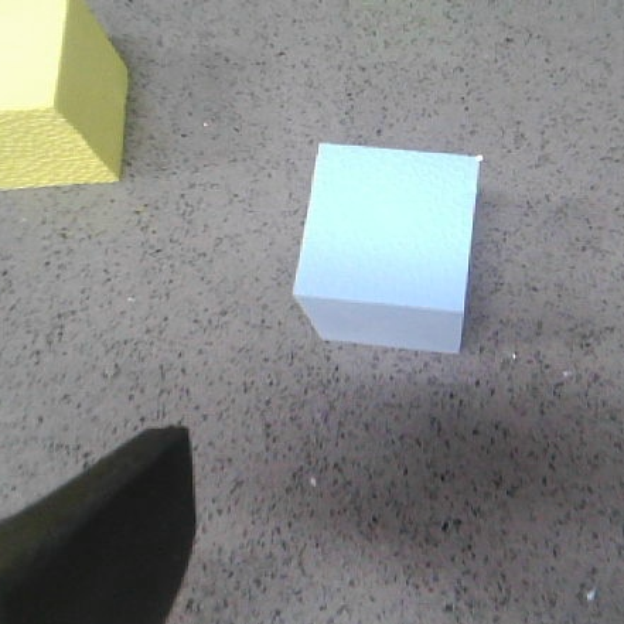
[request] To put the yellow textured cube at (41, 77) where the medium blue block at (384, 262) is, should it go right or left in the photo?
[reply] right
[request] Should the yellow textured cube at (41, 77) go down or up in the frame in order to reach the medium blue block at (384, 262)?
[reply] down
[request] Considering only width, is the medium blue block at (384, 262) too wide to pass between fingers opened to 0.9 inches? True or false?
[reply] True.
